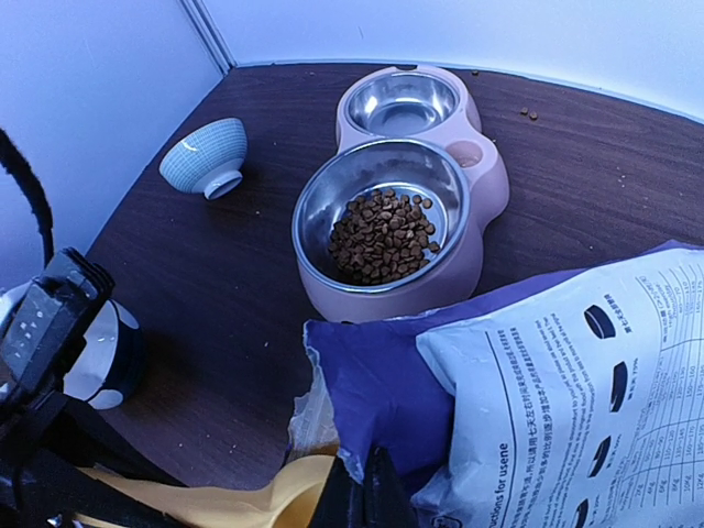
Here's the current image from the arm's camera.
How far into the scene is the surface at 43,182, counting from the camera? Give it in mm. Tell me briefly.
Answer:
Relative to the camera, the surface at 43,182 sits at a depth of 401 millimetres.
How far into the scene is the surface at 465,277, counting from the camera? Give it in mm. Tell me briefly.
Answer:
Relative to the camera, the surface at 465,277 sits at a depth of 277 millimetres.
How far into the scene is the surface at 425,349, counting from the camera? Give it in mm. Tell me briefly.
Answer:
Relative to the camera, the surface at 425,349 sits at a depth of 124 millimetres.
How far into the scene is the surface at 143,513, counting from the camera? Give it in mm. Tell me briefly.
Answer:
Relative to the camera, the surface at 143,513 sits at a depth of 110 millimetres.
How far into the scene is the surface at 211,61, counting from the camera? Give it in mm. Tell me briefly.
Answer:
Relative to the camera, the surface at 211,61 sits at a depth of 623 millimetres.
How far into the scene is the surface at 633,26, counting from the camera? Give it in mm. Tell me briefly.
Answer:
Relative to the camera, the surface at 633,26 sits at a depth of 293 millimetres.
